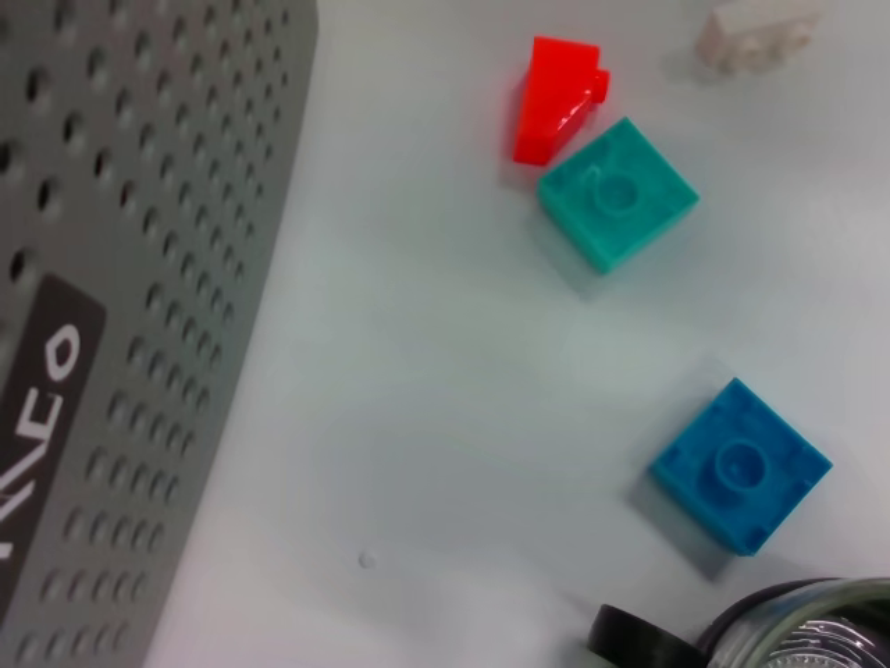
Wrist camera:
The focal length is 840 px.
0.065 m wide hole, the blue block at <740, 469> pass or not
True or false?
True

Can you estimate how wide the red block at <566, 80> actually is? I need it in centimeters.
Probably around 2.0 cm.

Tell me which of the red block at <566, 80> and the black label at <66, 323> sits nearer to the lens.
It's the black label.

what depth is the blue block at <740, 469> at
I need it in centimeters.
Depth: 21.5 cm.

